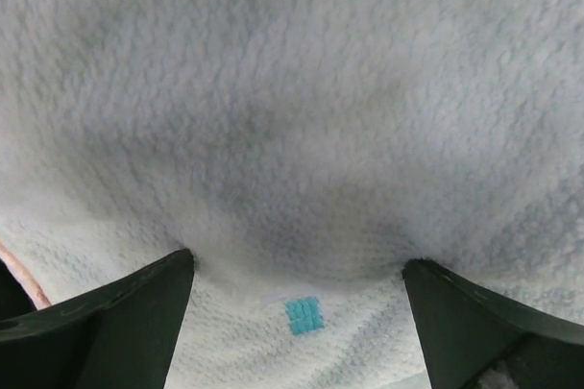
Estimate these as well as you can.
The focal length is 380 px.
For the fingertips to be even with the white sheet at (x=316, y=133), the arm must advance 0.01 meters.
